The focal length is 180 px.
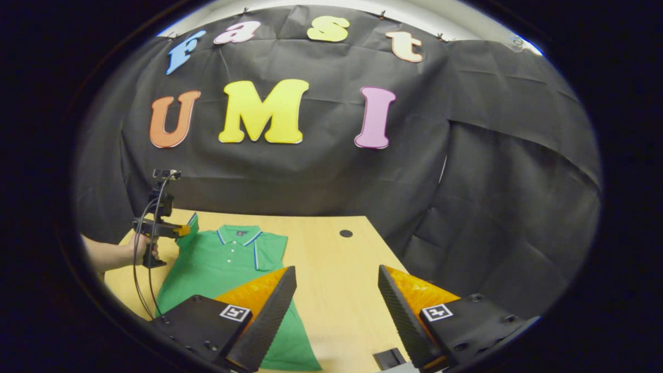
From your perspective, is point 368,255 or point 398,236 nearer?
point 368,255

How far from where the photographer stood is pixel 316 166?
2.370 feet

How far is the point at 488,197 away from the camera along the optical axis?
56.4 cm

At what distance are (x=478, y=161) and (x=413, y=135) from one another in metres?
0.34

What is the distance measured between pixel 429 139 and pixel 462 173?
0.25 m

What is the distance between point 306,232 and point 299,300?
34.2 centimetres

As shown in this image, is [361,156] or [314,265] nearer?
[314,265]

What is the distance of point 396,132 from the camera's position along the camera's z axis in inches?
28.19

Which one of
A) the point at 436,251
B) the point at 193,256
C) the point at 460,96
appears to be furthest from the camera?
the point at 436,251

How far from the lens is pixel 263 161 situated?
67.4 centimetres

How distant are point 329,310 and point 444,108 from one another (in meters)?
1.03

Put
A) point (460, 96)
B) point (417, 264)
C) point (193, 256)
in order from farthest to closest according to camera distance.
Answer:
point (417, 264)
point (460, 96)
point (193, 256)

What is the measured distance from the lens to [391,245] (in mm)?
963

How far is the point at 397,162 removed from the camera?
774 millimetres

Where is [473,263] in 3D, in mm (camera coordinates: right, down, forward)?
(711, 430, 592)

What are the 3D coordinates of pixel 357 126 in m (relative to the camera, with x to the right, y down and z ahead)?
(0.106, -0.281, 0.686)

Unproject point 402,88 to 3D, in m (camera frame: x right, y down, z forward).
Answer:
(0.313, -0.506, 0.642)

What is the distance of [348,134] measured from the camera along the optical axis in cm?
69.4

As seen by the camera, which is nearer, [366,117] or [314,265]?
[314,265]

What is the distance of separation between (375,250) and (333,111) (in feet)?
2.06

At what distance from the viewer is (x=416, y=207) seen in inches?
34.05

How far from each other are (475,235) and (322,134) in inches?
34.61

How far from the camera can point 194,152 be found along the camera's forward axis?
0.60 metres
